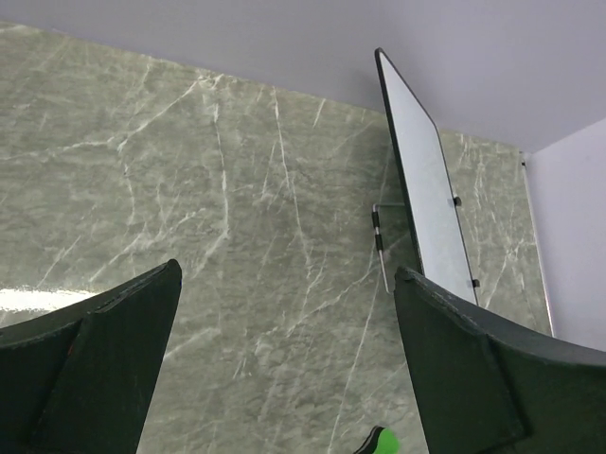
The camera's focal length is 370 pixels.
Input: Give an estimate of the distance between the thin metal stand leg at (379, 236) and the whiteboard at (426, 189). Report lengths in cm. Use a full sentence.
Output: Taking depth into account, the thin metal stand leg at (379, 236) and the whiteboard at (426, 189) are 14.6 cm apart.
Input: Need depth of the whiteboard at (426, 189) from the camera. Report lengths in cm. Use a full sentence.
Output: From the viewpoint of this photo, the whiteboard at (426, 189) is 48.5 cm away.
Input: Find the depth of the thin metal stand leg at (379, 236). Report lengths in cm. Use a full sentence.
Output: The camera is separated from the thin metal stand leg at (379, 236) by 61.2 cm.
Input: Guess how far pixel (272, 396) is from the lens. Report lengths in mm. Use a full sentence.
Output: Pixel (272, 396) sits 483 mm from the camera.
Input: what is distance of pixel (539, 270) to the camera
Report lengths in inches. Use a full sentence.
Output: Pixel (539, 270) is at a depth of 28.9 in.
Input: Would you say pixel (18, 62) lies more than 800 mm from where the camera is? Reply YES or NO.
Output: NO
